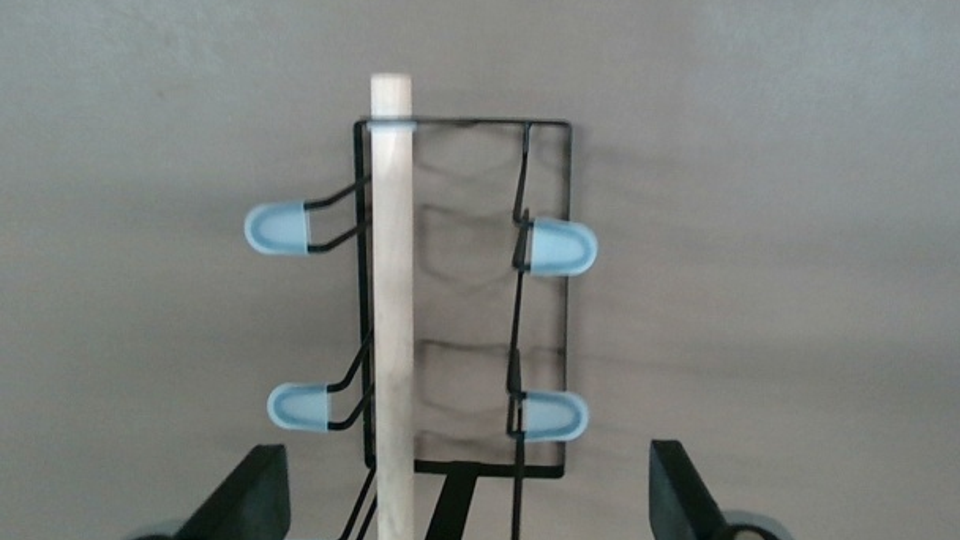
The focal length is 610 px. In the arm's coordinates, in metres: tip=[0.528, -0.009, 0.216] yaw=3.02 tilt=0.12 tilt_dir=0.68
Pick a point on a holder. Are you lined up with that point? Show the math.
Holder: pixel (558, 247)
Spot straight below the gripper: (524, 260)
Gap right in the picture ≈ 0.022 m
Gap up in the picture ≈ 0.040 m
Picture right, in the arm's axes = (cos(yaw), sin(yaw)) = (cos(3.02), sin(3.02)) = (-0.993, 0.121)
Picture up, in the arm's axes = (-sin(yaw), cos(yaw)) = (-0.121, -0.993)
Move = gap right × picture right + gap up × picture up = 0.022 × (-0.993, 0.121) + 0.040 × (-0.121, -0.993) = (-0.027, -0.037) m
Goal = tip + move = (0.528, -0.009) + (-0.027, -0.037) = (0.501, -0.046) m
Length of the move = √((-0.027)² + (-0.037)²) = 0.046 m
Lined up (within 0.02 m)? 0.046 ≥ 0.02, so no
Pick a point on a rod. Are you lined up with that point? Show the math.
Rod: pixel (389, 280)
Spot straight below the gripper: (524, 260)
Gap right in the picture ≈ -0.035 m
Gap up in the picture ≈ 0.035 m (measured parallel to the ground, though from here the point appears below the landing spot)
Picture right, in the arm's axes = (cos(yaw), sin(yaw)) = (cos(3.02), sin(3.02)) = (-0.993, 0.121)
Picture up, in the arm's axes = (-sin(yaw), cos(yaw)) = (-0.121, -0.993)
Move = gap right × picture right + gap up × picture up = -0.035 × (-0.993, 0.121) + 0.035 × (-0.121, -0.993) = (0.031, -0.039) m
Goal = tip + move = (0.528, -0.009) + (0.031, -0.039) = (0.559, -0.048) m
Length of the move = √(0.031² + (-0.039)²) = 0.050 m
Lined up (within 0.02 m)? 0.050 ≥ 0.02, so no
